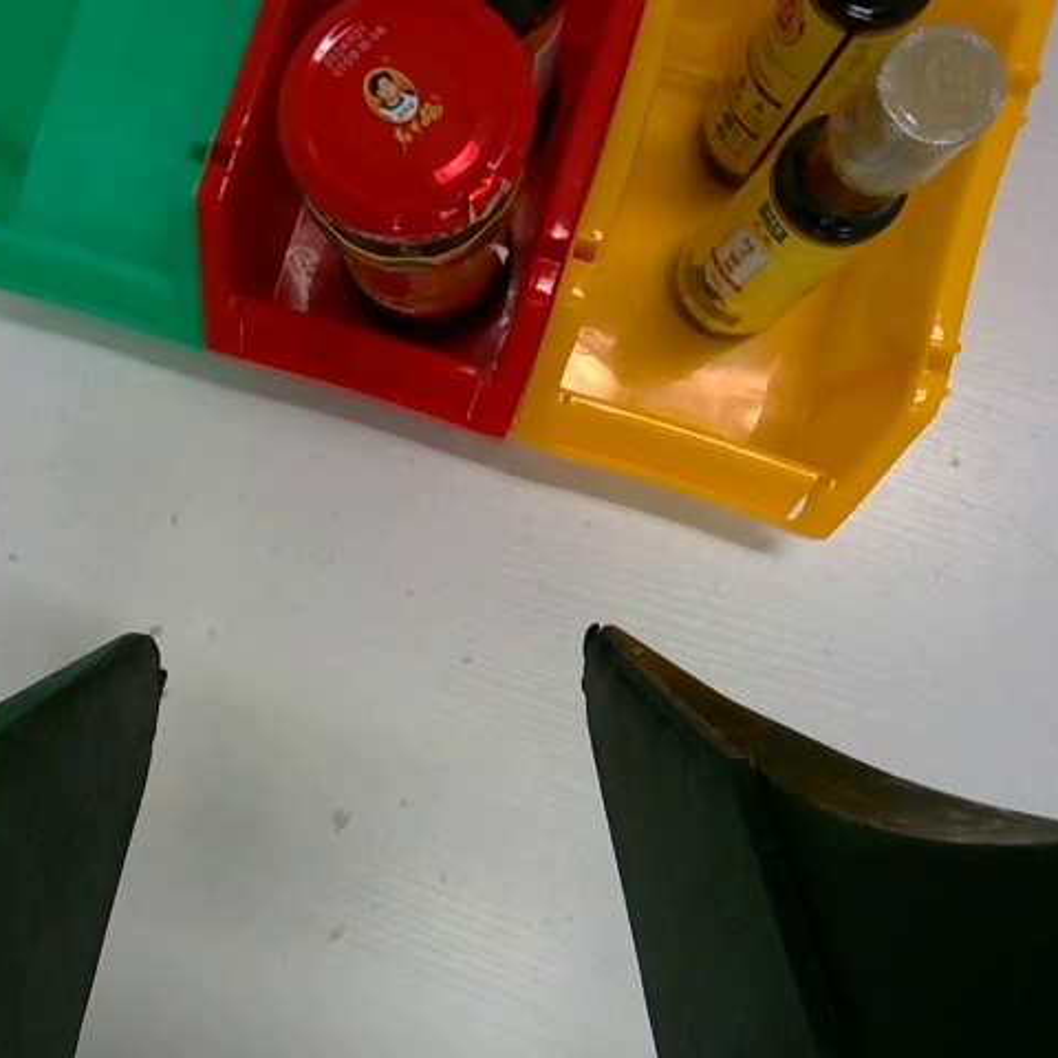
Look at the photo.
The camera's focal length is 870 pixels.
Give the 3D distance separating the yellow bin at <781, 428> and the short bottle at <834, 188>.
Best guess: 12.9 cm.
How far is the short bottle at <834, 188> from me, looking through this camera?
That's 22.1 cm.
width of the short bottle at <834, 188>?
It's about 3.5 cm across.
I'd like the distance from the camera to the yellow bin at <781, 428>.
The camera is 33.6 cm from the yellow bin at <781, 428>.
